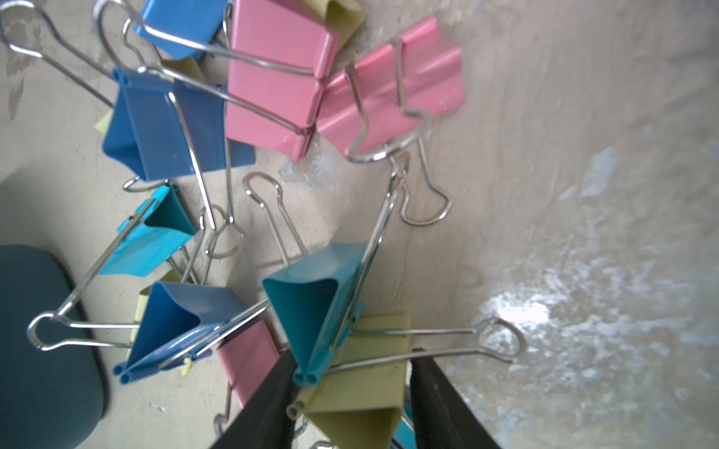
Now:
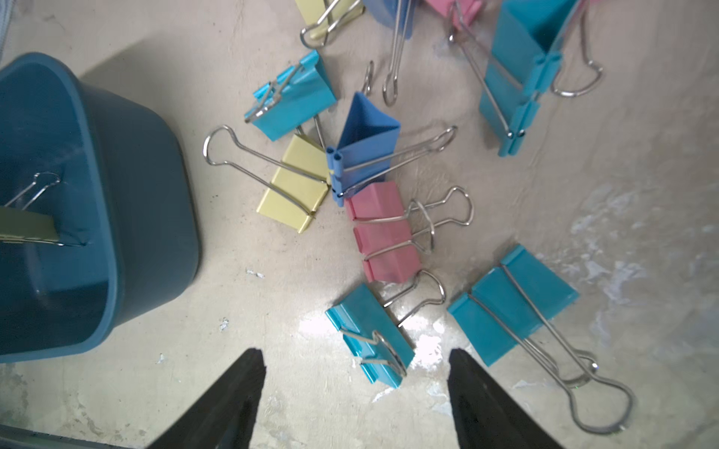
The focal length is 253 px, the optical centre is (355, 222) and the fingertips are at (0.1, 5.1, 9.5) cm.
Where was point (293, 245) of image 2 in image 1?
[187, 380]
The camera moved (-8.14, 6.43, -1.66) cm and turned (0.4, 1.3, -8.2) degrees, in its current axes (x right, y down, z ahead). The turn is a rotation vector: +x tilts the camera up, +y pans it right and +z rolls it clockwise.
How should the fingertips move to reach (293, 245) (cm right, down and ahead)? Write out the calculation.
Same point in image 1: (187, 380)
Lens distortion: small
Without the rotation = (187, 380) rotated by (-0.4, -1.3, 8.2) degrees = (156, 359)
Disparity in x = 156 - 293 = -137 px
Pixels from centre = 156 - 355 = -199 px
Depth = (focal length * move right - pixels from centre * move ahead) / disparity = (253 * (-8.14) - (-199) * (-1.66)) / (-137) = (-2059.42 - 330.34) / (-137) = -2389.76 / (-137) = 17.4 cm
Right of the camera = (x - centre x) * depth / focal length = (293 - 355) * 17.4 / 253 = -4.3 cm
Down from the camera = (y - centre y) * depth / focal length = (245 - 222) * 17.4 / 253 = 1.6 cm
Offset = (right, down, depth) - fingertips = (-4.3, 1.6, 17.4) - (0.1, 5.1, 9.5) = (-4.4, -3.5, 7.9) cm
Between the fingers? no
